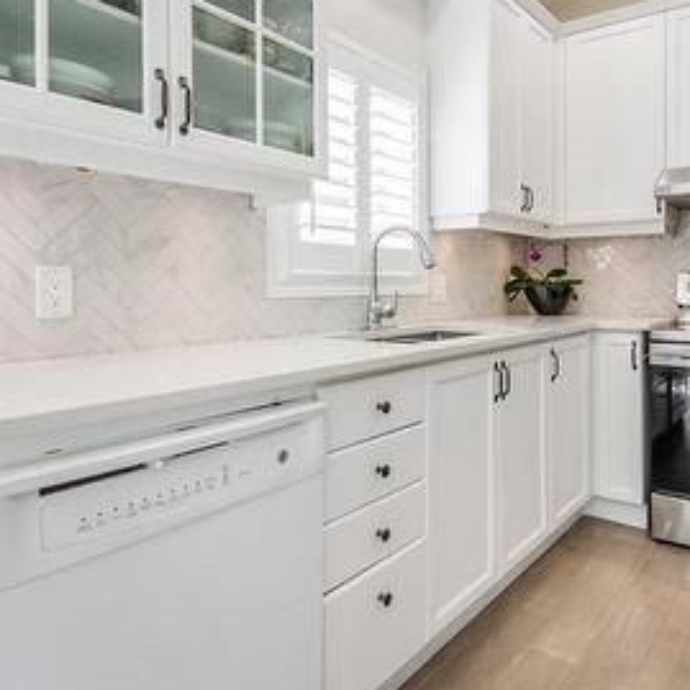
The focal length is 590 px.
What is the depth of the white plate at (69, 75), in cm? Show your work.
Opposite edges: (12, 62), (113, 90)
Physical size ≈ 20.3 cm
Apparent size = √((113 − 12)² + (90 − 62)²) = 105 px
Distance = focal length × physical size / apparent size = 590 × 20.3 / 105 = 114.1 cm
